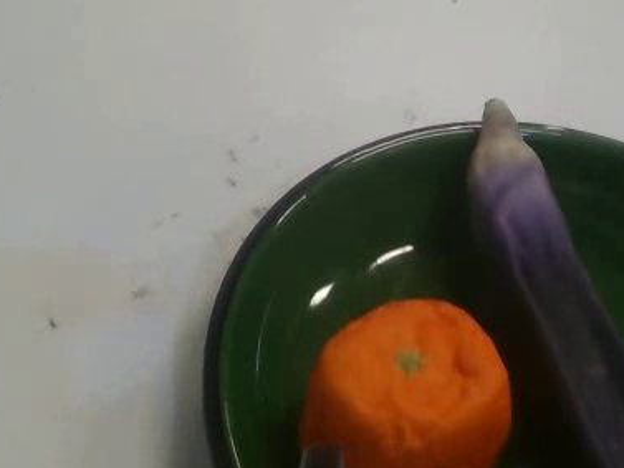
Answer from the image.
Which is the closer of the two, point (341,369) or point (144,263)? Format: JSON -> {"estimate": "point (341,369)"}
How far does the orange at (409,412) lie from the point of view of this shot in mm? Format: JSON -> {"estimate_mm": 274}
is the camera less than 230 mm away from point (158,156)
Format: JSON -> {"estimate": false}
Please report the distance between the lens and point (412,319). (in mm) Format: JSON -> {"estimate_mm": 294}
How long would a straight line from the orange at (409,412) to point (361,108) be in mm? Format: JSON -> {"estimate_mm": 180}
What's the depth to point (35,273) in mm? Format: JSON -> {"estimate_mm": 352}
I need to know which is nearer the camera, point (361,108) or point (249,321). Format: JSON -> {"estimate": "point (249,321)"}
